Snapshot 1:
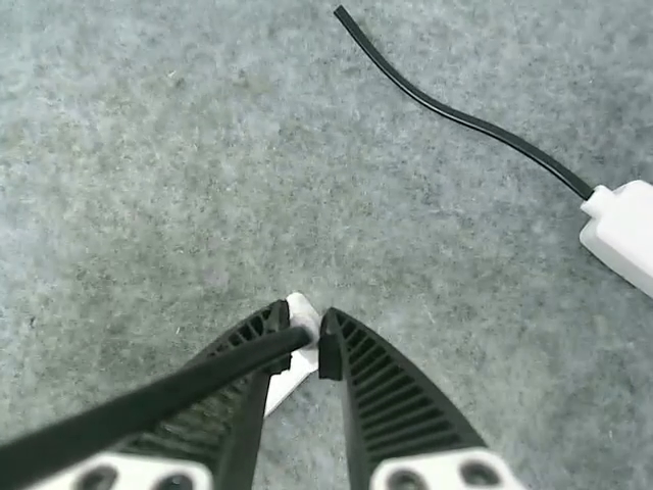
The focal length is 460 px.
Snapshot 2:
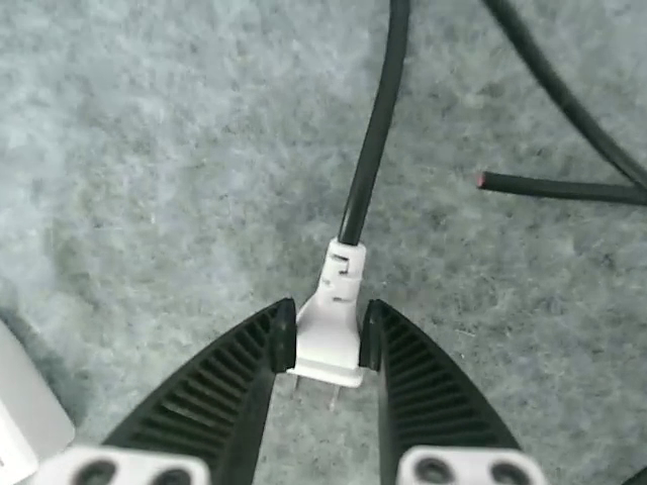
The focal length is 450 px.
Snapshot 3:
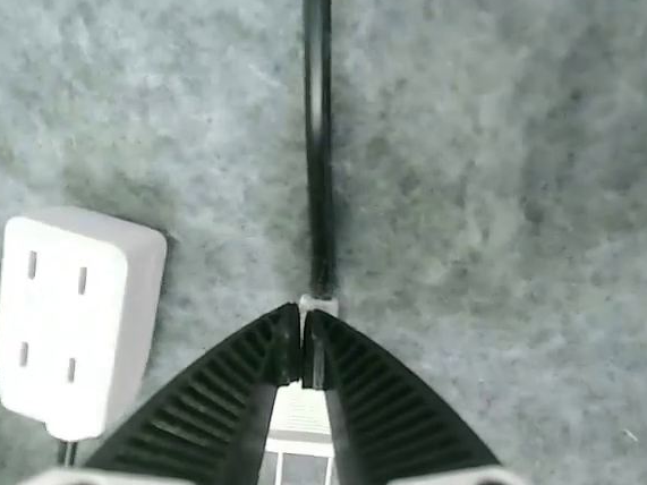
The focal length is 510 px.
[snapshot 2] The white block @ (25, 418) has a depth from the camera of 144 millimeters.
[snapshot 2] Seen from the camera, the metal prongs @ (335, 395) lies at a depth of 137 millimeters.
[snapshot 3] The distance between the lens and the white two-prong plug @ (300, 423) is 126 millimeters.
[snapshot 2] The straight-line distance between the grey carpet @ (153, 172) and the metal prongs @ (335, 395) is 83 millimeters.
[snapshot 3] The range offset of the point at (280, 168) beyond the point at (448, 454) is 32 millimeters.
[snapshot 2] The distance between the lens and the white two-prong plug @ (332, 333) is 119 millimeters.
